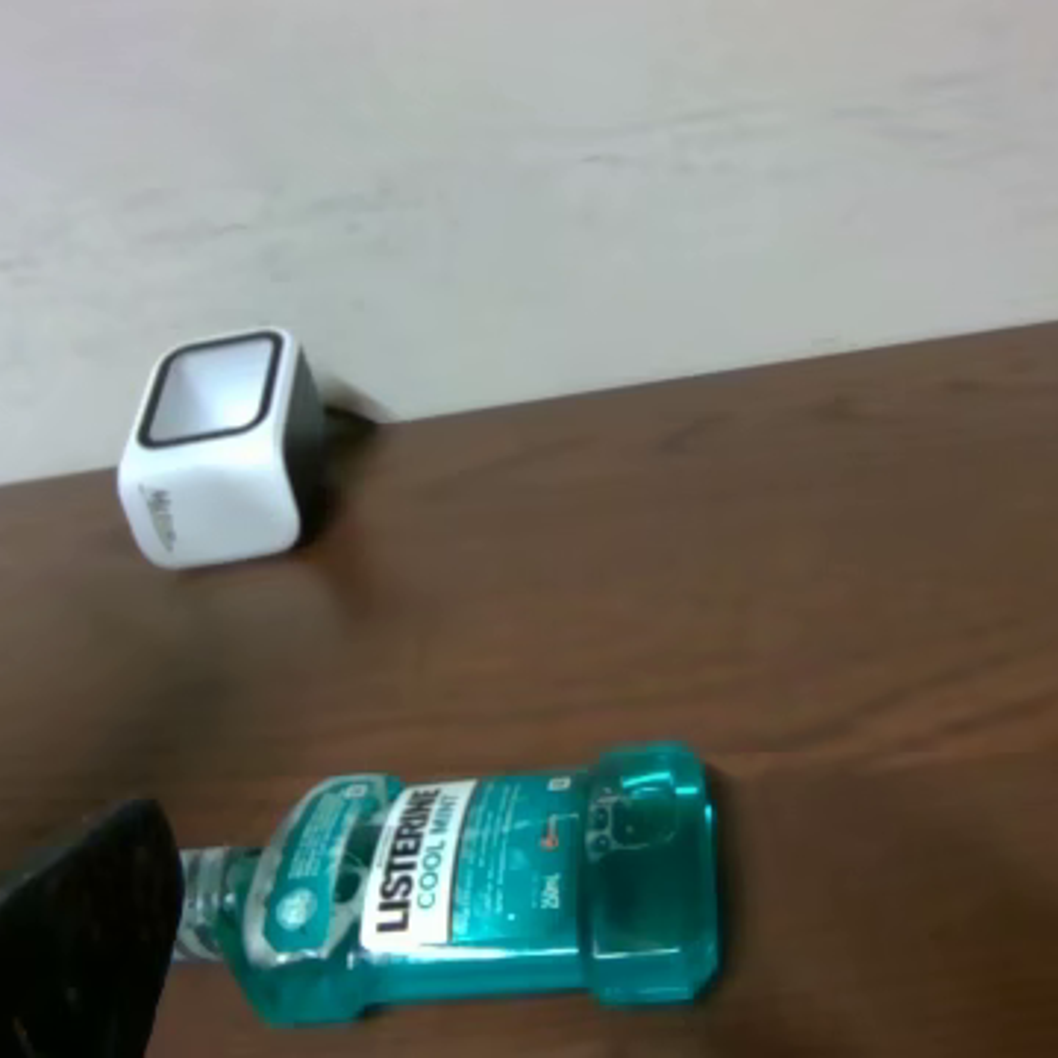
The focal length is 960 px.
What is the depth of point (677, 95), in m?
0.515
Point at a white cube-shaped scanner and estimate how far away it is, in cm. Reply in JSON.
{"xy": [224, 451], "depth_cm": 46.9}
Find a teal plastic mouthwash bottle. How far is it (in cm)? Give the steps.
Position in the image: (506, 883)
Edges: (439, 783), (452, 997)
Size in the image = √((452 - 439)² + (997 - 783)²) = 214 px
Real size ≈ 5.9 cm
Depth = focal length · real size / size in the image = 960 · 5.9 / 214 = 26.5 cm
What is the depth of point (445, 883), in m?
0.254
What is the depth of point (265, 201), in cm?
54.6
